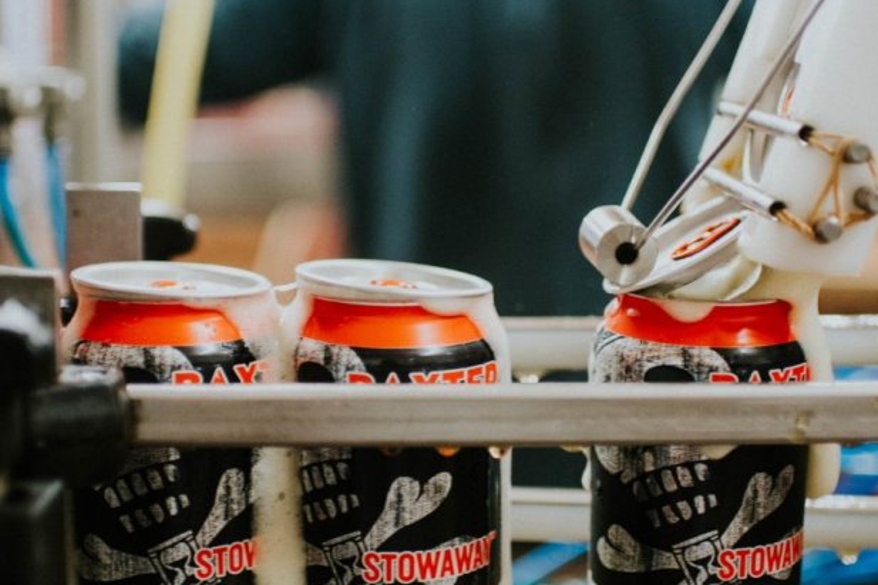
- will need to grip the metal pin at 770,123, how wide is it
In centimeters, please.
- ~0.6 centimeters
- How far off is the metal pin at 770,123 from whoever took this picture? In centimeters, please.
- ~49.6 centimeters
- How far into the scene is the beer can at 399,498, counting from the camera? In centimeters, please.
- ~46.9 centimeters
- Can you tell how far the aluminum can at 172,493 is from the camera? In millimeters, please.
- ~462 millimeters
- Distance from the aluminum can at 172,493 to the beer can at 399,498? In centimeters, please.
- ~6.4 centimeters
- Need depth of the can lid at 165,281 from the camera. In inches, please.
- ~19.8 inches
